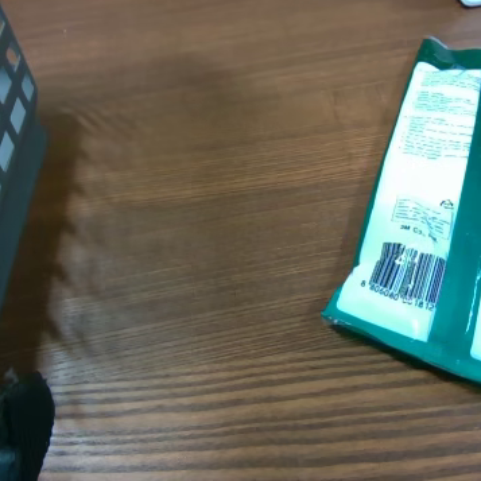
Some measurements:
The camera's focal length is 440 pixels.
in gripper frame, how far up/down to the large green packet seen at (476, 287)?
Down: 0.050 meters.
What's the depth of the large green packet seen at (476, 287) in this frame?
Approximately 0.227 meters.
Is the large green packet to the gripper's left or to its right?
Right.
